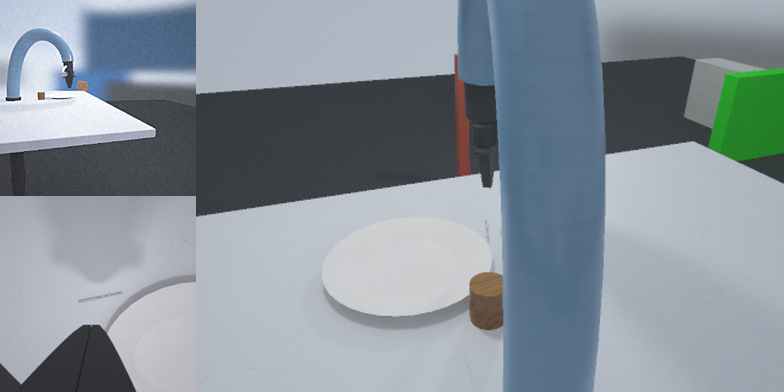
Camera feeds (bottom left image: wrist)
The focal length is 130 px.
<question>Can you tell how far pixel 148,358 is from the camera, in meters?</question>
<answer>0.185 m</answer>
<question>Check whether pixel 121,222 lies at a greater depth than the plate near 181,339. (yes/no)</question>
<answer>No</answer>
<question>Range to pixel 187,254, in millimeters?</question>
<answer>141 mm</answer>
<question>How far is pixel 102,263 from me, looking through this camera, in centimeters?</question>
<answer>15.7 cm</answer>
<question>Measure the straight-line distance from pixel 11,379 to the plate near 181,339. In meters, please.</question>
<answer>1.857 m</answer>
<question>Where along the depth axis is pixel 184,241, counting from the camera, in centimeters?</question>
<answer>13.8 cm</answer>
